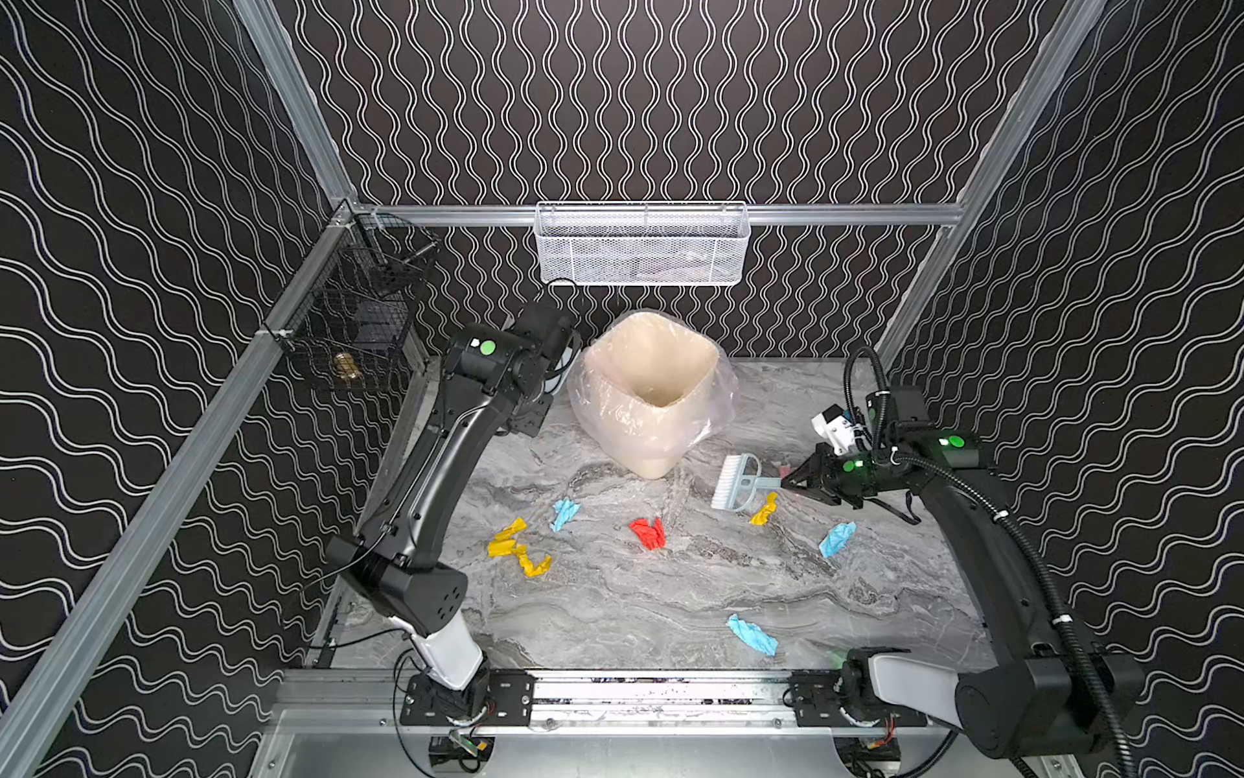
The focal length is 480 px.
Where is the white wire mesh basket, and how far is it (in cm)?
(668, 244), 104.1 cm
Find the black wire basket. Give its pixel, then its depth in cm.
(349, 318), 94.5 cm
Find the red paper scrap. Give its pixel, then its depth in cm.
(652, 535), 91.3 cm
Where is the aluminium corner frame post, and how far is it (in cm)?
(296, 88), 76.9 cm
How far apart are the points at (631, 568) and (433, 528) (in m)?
0.516
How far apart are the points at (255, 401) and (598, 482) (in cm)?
59.7
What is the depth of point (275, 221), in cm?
76.9
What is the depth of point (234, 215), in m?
0.673
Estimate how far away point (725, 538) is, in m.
0.936
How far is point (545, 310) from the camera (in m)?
0.557
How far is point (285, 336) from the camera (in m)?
0.716
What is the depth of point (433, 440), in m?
0.453
